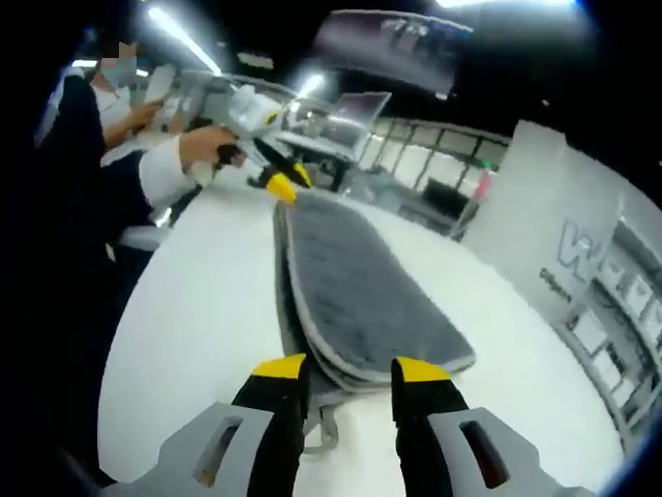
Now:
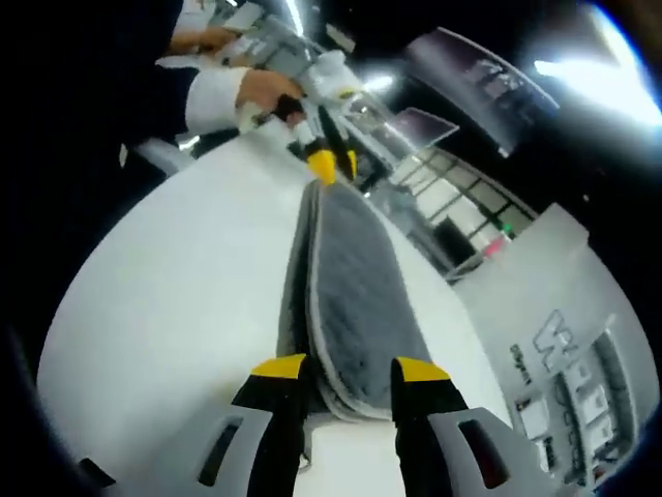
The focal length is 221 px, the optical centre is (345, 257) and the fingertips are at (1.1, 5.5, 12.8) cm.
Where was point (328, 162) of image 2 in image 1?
[281, 182]
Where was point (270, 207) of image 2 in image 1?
[248, 238]
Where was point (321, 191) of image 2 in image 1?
[286, 208]
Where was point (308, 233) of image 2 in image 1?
[284, 247]
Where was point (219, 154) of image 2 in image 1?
[190, 214]
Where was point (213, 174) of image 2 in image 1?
[190, 234]
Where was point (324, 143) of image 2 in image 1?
[272, 169]
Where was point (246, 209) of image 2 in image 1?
[226, 250]
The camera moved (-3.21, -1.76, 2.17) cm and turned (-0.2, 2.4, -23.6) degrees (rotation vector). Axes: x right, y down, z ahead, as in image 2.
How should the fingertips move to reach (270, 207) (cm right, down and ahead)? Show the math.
In image 1: (248, 238)
Lens distortion: too large to triangulate
Depth by eye: about 22.6 cm
Right of the camera: about -8.2 cm
Down from the camera: about -5.5 cm
From the fingertips = (right, down, depth) - fingertips = (-8.2, -5.5, 22.6) - (1.1, 5.5, 12.8) = (-9.3, -11.0, 9.8) cm
Between the fingers? no
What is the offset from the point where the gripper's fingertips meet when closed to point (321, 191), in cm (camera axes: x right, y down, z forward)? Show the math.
In image 1: (286, 208)
Lens distortion: small
With the camera's turn undone = (286, 208) rotated by (0.2, -2.4, 23.6) degrees = (301, 185)
Shift in x = 301 - 321 = -20 px
Pixels from centre = 301 - 345 = -44 px
Depth = (focal length * move right - pixels from centre * move ahead) / shift = (221 * (-3.21) - (-44) * 2.17) / (-20) = (-709.41 - (-95.48)) / (-20) = -613.93 / (-20) = 30.7 cm
Right of the camera: about -3.5 cm
Down from the camera: about -9.6 cm
From the fingertips = (right, down, depth) - fingertips = (-3.5, -9.6, 30.7) - (1.1, 5.5, 12.8) = (-4.6, -15.1, 17.9) cm
Between the fingers? no
